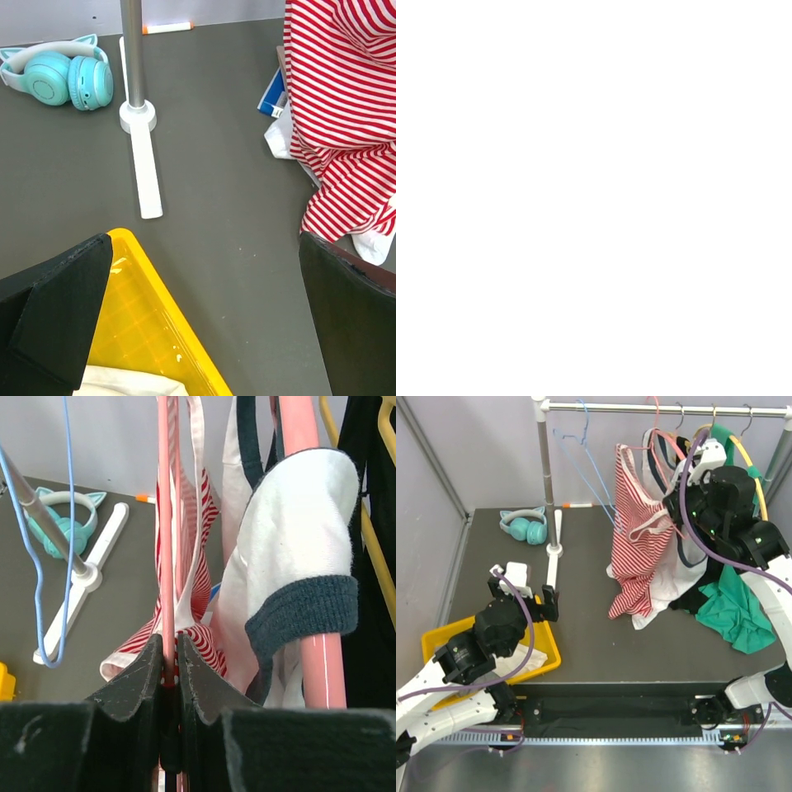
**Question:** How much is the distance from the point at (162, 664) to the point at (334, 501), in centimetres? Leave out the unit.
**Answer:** 7.3

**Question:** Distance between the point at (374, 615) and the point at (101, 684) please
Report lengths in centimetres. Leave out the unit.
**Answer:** 45.5

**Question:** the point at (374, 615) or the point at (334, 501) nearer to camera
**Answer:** point at (334, 501)

